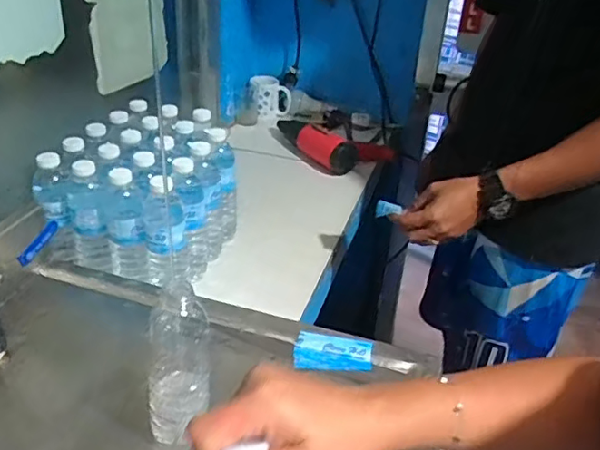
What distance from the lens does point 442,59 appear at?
7.127 feet

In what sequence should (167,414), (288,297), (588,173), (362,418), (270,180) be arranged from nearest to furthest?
1. (362,418)
2. (167,414)
3. (588,173)
4. (288,297)
5. (270,180)

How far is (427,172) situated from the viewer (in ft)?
3.865

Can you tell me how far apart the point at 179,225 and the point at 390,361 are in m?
0.351

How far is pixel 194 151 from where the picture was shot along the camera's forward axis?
87.0 cm

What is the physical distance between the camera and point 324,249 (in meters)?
1.009

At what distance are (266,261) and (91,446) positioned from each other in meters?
0.445

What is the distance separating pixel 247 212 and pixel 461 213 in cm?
42.8

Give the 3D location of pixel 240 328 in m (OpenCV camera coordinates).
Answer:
(-0.083, 0.143, 0.775)

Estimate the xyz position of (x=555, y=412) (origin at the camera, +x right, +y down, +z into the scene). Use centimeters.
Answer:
(17.4, 12.7, 38.7)

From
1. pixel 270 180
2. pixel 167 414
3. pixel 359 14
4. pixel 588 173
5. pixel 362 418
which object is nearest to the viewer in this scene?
pixel 362 418

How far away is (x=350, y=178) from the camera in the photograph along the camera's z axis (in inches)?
49.41

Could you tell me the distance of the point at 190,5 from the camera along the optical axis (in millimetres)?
1297

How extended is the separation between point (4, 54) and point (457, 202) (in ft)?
2.212

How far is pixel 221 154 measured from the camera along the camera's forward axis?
929mm

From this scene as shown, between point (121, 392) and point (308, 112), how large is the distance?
1.029 m

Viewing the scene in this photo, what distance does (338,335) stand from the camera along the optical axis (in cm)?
76.0

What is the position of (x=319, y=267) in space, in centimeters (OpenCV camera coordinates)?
(3.4, 7.3, 96.9)

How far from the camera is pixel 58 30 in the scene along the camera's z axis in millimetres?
852

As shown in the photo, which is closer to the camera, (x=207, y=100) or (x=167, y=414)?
(x=167, y=414)

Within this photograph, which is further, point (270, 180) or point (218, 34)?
point (218, 34)

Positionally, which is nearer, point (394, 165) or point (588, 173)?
point (588, 173)

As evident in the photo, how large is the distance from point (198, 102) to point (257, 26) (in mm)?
244
